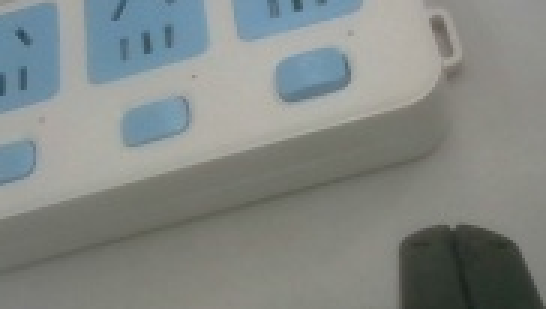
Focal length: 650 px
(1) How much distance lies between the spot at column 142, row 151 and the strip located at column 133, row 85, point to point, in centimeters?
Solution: About 2.0 centimeters apart.
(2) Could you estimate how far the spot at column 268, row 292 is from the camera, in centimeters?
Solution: That's 17.7 centimeters.
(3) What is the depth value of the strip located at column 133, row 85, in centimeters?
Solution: Estimated at 18.4 centimeters.
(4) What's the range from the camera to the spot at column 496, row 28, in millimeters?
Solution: Around 194 millimeters.
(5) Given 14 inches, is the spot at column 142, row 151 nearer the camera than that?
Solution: yes
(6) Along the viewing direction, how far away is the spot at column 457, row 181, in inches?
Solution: The camera is 6.9 inches from the spot at column 457, row 181.
